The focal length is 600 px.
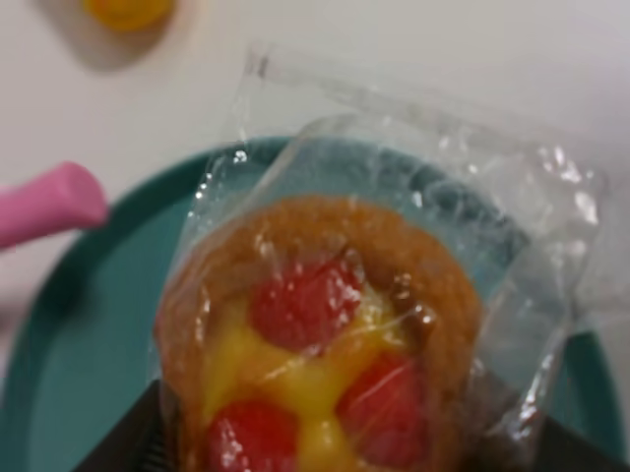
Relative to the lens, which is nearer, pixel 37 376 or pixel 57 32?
pixel 37 376

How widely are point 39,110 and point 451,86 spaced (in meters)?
0.181

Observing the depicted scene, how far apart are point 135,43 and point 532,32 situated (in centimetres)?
17.7

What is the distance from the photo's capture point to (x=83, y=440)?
0.711ft

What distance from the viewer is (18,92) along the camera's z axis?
275mm

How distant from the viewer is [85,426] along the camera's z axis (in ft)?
0.717

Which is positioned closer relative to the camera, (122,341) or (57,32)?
(122,341)

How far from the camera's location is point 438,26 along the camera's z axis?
0.265 meters

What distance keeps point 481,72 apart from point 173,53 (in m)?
0.137

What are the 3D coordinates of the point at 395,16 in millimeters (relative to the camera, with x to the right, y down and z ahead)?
(36, -97, 269)

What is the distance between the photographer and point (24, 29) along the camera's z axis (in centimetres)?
28.8

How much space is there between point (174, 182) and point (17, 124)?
0.273 feet

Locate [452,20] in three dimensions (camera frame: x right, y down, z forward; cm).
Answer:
(6.1, -9.3, 26.5)

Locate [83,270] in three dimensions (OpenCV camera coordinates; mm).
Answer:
(-91, 15, 238)

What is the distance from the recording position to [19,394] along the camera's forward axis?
0.223 metres

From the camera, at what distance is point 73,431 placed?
0.218 m

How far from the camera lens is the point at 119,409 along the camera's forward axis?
8.63 inches

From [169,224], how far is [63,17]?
0.411ft

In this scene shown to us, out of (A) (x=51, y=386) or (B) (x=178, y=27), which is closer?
(A) (x=51, y=386)

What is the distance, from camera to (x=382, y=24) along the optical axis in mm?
268

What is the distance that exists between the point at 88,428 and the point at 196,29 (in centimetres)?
17.7
